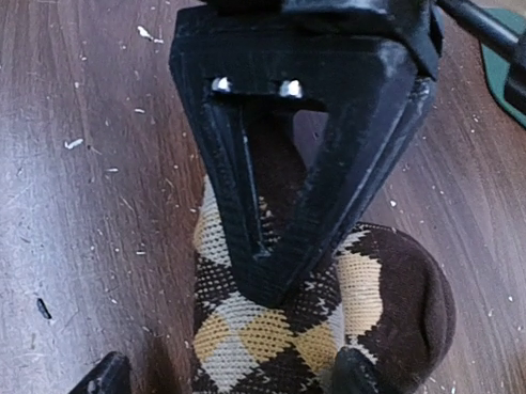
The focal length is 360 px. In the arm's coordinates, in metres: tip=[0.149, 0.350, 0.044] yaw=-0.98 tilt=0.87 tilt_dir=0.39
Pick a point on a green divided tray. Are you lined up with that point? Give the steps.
Green divided tray: pixel (496, 66)
Where the gripper would land if lowered vertically: (233, 371)
Offset right in the picture ≈ 0.244 m
Offset up in the picture ≈ 0.198 m
Picture right, in the arm's axes = (cos(yaw), sin(yaw)) = (cos(-0.98), sin(-0.98)) = (0.557, -0.830)
Picture up, in the arm's axes = (-sin(yaw), cos(yaw)) = (0.830, 0.557)
Move = offset right * picture right + offset up * picture up = 0.244 * (0.557, -0.830) + 0.198 * (0.830, 0.557) = (0.300, -0.092) m
Target = tip + move = (0.149, 0.350) + (0.300, -0.092) = (0.449, 0.258) m
Distance to move = sqrt(0.300^2 + (-0.092)^2) = 0.314 m
Lined up (within 0.02 m)? 0.314 >= 0.02, so no
